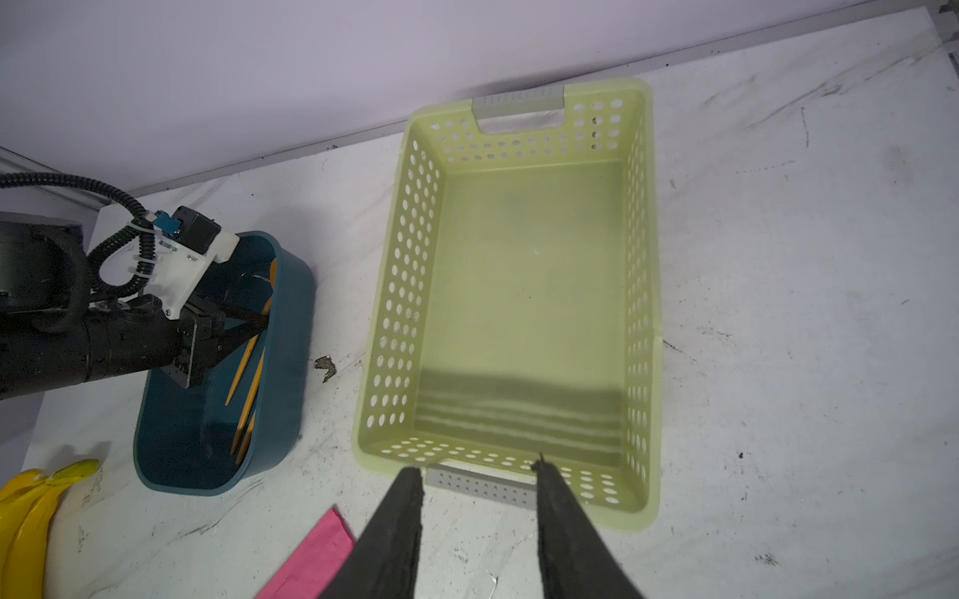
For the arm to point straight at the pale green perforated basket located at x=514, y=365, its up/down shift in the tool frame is 11.2 cm down.
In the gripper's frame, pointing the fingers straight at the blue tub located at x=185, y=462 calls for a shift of 30.5 cm left and 22.9 cm down.
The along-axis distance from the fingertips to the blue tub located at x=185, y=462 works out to 18.5 cm.
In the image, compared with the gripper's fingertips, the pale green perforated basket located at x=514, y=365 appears higher.
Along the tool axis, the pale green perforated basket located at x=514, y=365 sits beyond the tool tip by 18.8 cm.
